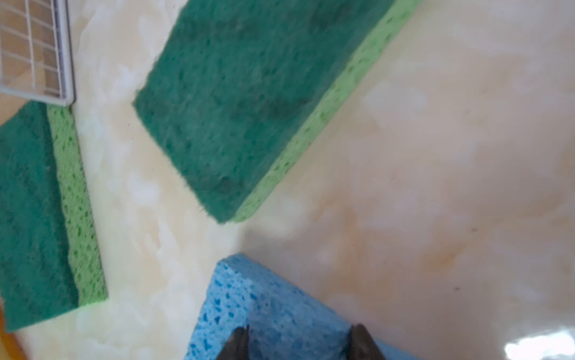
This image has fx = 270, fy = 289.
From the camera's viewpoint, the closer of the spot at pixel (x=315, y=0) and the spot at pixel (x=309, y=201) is the spot at pixel (x=315, y=0).
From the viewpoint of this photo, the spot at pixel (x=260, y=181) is 0.098 meters away.
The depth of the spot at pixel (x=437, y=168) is 0.087 meters.
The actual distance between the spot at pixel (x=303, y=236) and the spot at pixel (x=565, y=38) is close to 0.098 meters.
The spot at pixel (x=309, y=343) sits 0.086 meters from the camera.
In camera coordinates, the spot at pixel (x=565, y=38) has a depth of 0.075 meters.
